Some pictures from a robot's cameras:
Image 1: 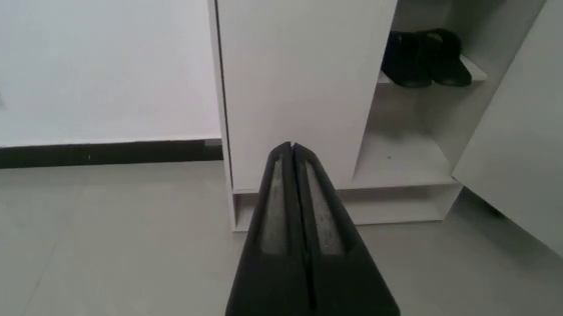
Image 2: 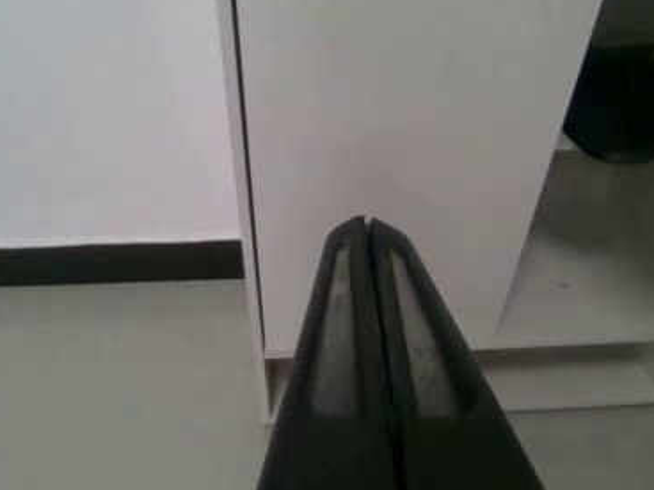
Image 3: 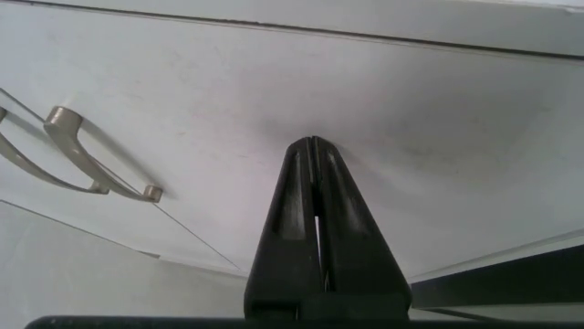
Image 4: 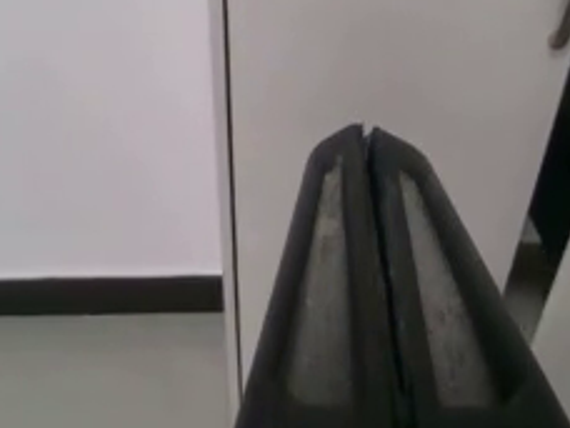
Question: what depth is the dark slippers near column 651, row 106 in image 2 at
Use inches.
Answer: 21.7

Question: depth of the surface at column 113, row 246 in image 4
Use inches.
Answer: 41.1

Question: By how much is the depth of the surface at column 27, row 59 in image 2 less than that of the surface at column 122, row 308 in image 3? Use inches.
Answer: 5.0

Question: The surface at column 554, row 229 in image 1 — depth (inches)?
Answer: 22.2

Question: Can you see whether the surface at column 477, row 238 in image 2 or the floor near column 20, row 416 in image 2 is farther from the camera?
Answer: floor near column 20, row 416 in image 2

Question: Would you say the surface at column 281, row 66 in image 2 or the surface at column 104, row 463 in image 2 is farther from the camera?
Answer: surface at column 104, row 463 in image 2

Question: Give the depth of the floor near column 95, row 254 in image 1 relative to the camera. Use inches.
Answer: 27.1

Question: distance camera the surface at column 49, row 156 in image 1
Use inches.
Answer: 33.0

